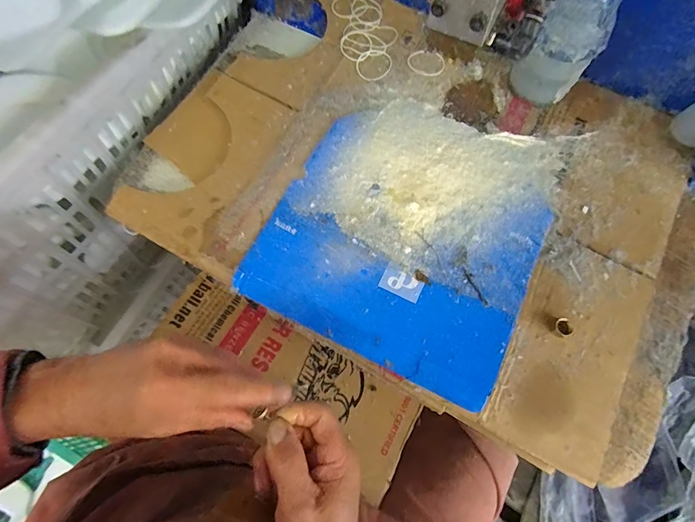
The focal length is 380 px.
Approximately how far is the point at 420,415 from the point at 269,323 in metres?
0.231

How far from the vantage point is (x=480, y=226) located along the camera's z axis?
45.5 cm

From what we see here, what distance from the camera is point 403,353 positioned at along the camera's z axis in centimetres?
40.6

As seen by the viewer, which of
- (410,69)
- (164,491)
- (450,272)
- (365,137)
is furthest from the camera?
(410,69)

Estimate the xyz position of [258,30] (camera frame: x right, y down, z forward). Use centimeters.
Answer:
(-13.1, -33.9, 56.7)

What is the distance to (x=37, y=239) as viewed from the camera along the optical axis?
465 mm

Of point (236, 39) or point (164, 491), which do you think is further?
point (236, 39)

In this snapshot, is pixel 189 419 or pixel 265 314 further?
pixel 265 314

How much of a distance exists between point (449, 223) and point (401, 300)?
0.364ft

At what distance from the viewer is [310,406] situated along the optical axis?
0.301 m

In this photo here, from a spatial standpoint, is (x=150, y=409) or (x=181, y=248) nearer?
(x=150, y=409)

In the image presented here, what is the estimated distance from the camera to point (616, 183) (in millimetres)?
482

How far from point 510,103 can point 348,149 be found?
23.6 centimetres

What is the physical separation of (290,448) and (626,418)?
35.6cm

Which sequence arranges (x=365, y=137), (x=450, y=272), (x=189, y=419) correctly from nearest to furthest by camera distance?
(x=189, y=419) < (x=450, y=272) < (x=365, y=137)

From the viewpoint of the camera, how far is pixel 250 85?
0.521 m

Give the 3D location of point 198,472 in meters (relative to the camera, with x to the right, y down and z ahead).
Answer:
(-0.140, 0.200, 0.363)

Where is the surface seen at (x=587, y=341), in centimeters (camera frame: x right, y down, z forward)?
(26.0, 8.7, 41.7)

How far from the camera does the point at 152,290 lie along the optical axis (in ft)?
2.312

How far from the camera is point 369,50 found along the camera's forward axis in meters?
0.543

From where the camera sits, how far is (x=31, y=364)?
27.4 centimetres

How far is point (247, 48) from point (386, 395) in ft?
1.704

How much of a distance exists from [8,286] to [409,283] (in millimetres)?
481
